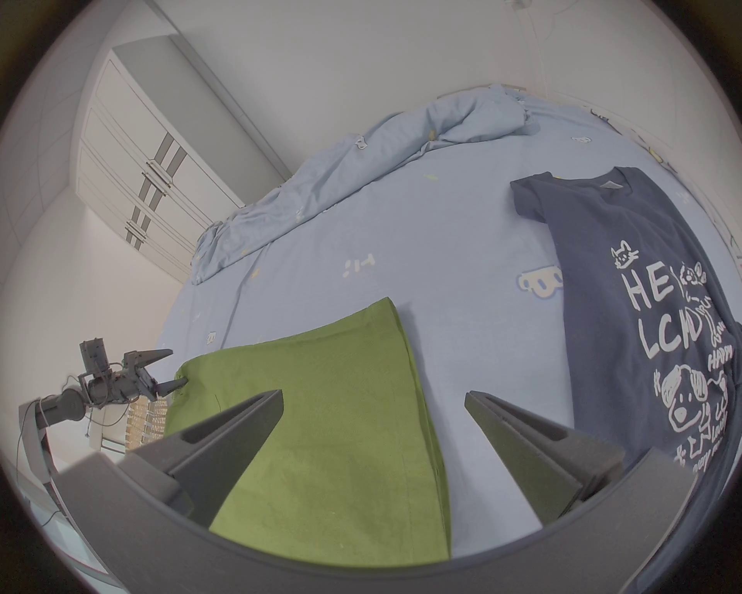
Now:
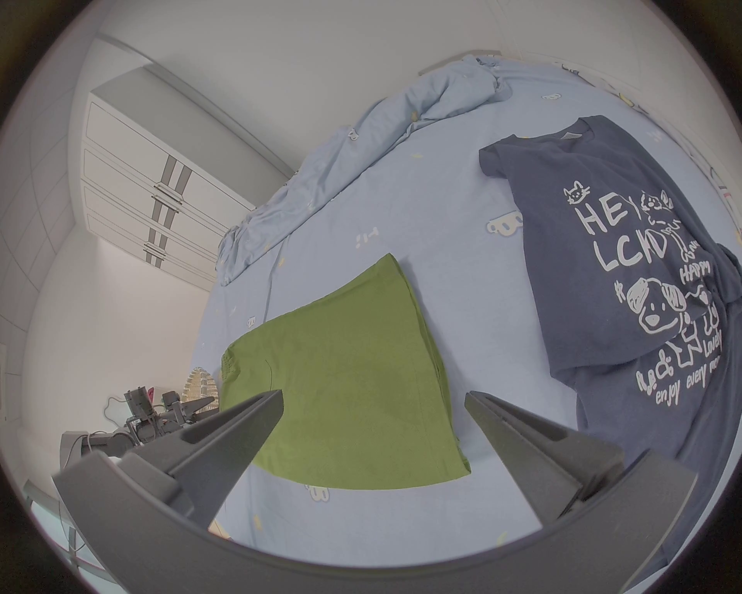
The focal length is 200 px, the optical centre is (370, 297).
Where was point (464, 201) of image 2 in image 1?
[489, 241]
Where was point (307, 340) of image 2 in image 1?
[266, 387]
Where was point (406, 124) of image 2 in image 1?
[422, 142]
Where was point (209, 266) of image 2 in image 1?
[188, 258]
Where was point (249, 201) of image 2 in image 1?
[239, 197]
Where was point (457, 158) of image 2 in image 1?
[480, 187]
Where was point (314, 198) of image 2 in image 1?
[305, 206]
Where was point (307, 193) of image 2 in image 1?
[297, 199]
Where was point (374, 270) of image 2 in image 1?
[363, 317]
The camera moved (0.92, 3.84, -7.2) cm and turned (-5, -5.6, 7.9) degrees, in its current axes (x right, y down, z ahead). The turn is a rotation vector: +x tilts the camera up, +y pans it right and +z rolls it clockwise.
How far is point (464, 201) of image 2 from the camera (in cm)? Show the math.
In image 1: (489, 241)
Lens distortion: too large to triangulate
Depth by eye: about 25.9 cm
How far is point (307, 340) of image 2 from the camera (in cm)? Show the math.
In image 1: (266, 387)
Lens distortion: too large to triangulate
Depth by eye: about 31.6 cm
